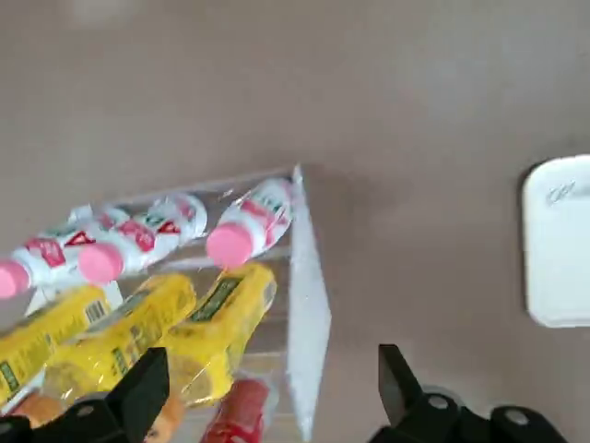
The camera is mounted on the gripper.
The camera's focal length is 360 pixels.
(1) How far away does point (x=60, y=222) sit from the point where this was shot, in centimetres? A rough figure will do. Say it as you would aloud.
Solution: fifty-eight centimetres
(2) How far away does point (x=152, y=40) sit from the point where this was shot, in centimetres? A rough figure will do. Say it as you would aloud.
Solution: forty-seven centimetres
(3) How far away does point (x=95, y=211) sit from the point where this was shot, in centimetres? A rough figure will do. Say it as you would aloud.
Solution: fifty-four centimetres
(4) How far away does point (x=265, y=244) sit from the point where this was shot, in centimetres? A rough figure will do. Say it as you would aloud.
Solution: thirty-five centimetres
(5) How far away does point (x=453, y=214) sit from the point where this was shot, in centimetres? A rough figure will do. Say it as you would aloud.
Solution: forty-six centimetres
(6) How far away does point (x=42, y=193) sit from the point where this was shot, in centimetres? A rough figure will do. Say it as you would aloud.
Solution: fifty-seven centimetres
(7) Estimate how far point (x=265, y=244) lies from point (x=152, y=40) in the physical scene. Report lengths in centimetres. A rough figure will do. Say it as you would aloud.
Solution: thirty-three centimetres
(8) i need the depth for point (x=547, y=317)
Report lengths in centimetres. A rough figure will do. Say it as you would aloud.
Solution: forty-seven centimetres
